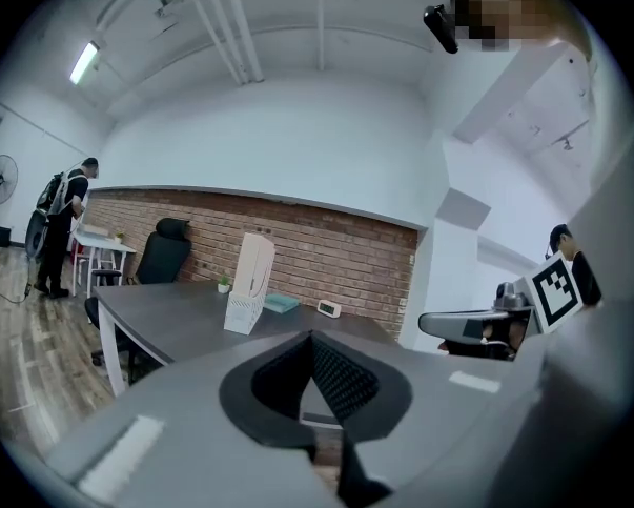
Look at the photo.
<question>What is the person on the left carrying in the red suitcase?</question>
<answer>There's no red suitcase; they're wearing a backpack.</answer>
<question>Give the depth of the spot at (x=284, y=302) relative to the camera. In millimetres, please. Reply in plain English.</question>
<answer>Around 849 millimeters.</answer>
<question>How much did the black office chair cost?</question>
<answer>I can't tell the chair's price from a photo.</answer>
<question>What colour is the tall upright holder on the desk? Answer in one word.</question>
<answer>White</answer>
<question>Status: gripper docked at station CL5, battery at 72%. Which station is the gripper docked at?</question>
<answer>The gripper is docked at station CL5.</answer>
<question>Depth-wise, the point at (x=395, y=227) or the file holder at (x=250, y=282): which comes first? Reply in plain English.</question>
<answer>I'd say the file holder at (x=250, y=282).</answer>
